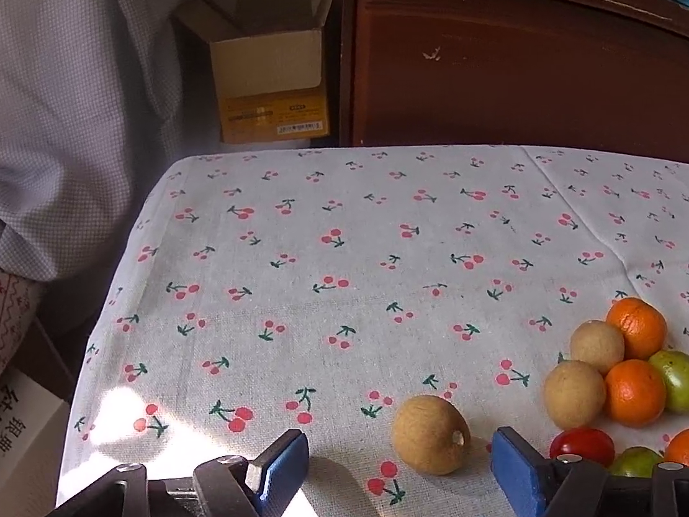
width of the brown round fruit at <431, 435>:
27 millimeters
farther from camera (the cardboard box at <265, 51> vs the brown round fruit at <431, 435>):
The cardboard box
